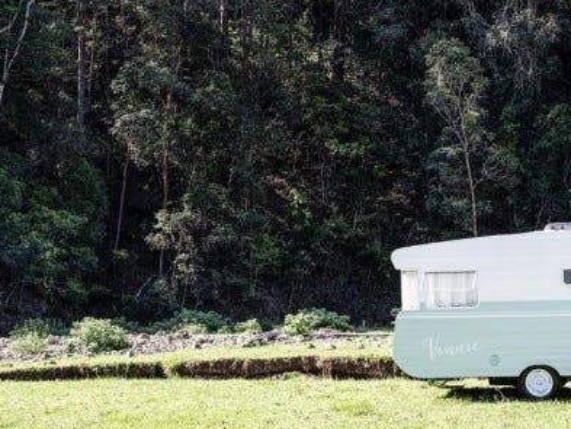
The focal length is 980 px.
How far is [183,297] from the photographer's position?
3399 centimetres

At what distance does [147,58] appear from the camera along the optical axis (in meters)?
36.1

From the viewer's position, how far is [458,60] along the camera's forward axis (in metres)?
35.2

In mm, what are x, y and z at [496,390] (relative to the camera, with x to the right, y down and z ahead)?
(3260, 2728, 14990)

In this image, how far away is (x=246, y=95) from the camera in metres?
36.7

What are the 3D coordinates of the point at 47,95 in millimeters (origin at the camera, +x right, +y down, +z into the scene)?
(-8602, -4347, 36375)

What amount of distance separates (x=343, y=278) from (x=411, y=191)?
451 centimetres

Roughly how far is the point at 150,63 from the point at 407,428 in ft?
81.6

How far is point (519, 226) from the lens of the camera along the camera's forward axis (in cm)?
3532

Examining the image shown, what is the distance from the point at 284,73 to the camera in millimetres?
38176

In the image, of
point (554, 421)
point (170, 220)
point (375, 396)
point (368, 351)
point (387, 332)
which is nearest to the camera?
point (554, 421)

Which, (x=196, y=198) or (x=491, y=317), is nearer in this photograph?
(x=491, y=317)

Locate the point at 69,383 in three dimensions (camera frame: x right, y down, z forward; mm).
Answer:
(-3732, 2918, 17579)

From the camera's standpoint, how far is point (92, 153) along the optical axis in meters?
36.4

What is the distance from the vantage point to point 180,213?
34488 millimetres

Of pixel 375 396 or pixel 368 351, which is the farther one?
pixel 368 351

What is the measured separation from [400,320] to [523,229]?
21.9 meters

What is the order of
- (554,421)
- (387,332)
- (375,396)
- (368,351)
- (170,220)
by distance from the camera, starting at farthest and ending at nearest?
(170,220)
(387,332)
(368,351)
(375,396)
(554,421)

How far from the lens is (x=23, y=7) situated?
1303 inches

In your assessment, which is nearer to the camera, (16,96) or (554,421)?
(554,421)

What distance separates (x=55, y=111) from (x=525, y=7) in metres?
18.2

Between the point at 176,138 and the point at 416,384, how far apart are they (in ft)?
68.0

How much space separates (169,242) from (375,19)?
1233 centimetres
